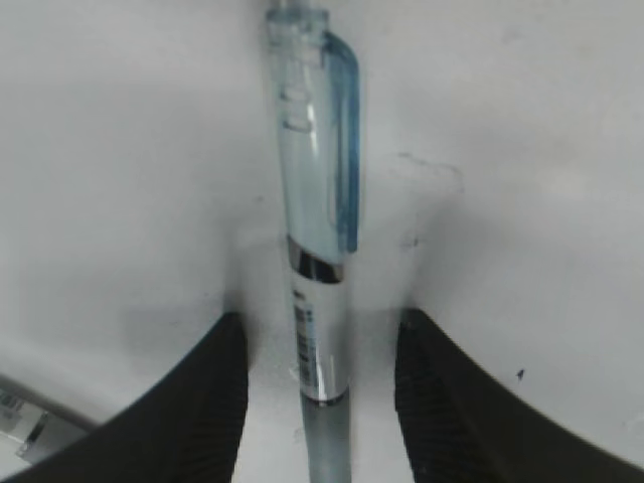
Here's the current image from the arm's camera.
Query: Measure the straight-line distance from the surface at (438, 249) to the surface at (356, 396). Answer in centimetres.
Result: 4.7 centimetres
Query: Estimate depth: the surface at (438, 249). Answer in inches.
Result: 4.3 inches
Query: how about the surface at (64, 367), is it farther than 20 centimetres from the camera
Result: no
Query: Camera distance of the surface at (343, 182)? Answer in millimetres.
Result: 96 millimetres
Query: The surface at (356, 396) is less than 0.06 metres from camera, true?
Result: no
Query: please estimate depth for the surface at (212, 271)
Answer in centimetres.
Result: 11.1 centimetres
